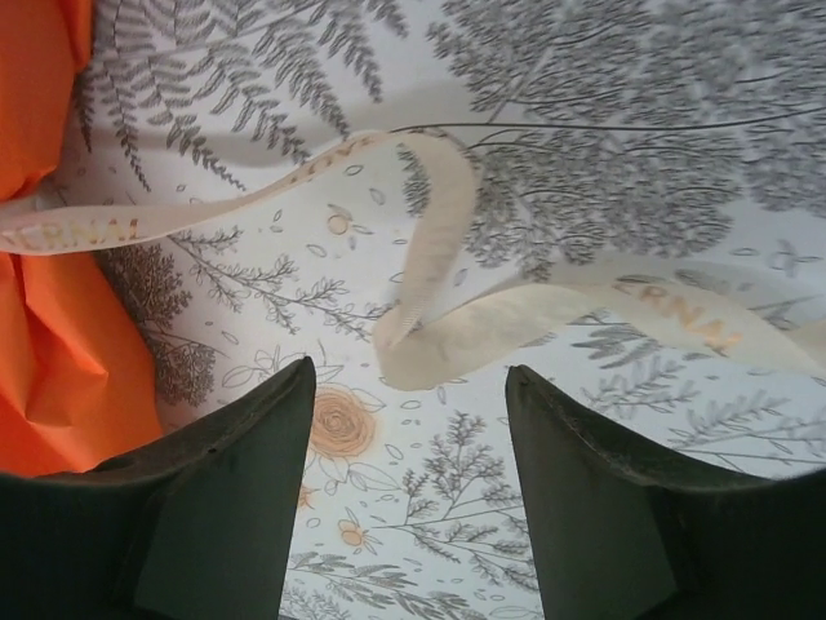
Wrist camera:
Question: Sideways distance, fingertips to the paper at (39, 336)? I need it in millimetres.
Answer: Left by 135 mm.

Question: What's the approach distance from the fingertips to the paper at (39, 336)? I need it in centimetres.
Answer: 2.7 cm.

